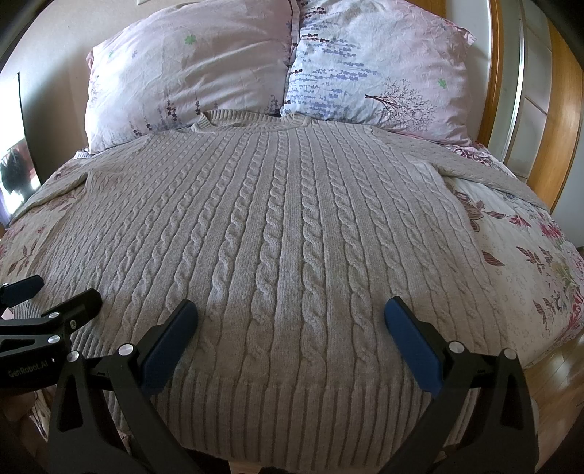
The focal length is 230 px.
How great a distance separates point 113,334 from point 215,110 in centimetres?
41.0

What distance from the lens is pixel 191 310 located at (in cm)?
10.4

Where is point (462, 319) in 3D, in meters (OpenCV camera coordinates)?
(0.108, 0.052, 0.105)

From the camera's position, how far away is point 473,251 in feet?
0.478

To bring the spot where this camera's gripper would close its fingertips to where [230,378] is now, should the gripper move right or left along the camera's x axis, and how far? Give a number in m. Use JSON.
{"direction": "left", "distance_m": 0.030}

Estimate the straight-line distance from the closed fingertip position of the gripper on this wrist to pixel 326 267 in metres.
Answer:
0.028

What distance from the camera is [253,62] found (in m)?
0.330

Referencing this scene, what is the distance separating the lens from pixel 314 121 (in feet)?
1.210

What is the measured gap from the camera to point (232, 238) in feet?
0.499

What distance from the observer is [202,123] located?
37.0 centimetres

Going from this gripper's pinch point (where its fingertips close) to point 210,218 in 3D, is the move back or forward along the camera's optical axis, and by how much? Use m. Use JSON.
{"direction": "forward", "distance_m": 0.040}

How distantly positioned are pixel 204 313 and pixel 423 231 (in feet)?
0.558

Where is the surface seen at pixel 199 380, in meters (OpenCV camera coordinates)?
(-0.044, 0.069, 0.086)

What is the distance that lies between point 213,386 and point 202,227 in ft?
0.370

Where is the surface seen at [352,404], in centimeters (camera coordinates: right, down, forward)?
(2.8, 7.6, 7.9)

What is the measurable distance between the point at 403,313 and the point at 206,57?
465mm

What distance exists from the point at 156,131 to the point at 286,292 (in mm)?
454

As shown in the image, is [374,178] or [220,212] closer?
[220,212]

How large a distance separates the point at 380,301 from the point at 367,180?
13.9 cm

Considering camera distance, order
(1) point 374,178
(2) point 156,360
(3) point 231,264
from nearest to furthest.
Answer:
(2) point 156,360
(3) point 231,264
(1) point 374,178

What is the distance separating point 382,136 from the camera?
0.338 metres

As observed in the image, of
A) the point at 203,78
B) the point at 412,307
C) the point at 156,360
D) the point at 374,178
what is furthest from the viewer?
the point at 203,78

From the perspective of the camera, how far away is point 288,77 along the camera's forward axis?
369mm

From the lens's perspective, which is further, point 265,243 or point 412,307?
point 265,243

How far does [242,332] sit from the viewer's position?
10.6cm

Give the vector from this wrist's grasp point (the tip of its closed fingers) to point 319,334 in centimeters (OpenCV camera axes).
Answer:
(1.3, 1.3, -2.4)

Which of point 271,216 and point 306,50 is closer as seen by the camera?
point 271,216
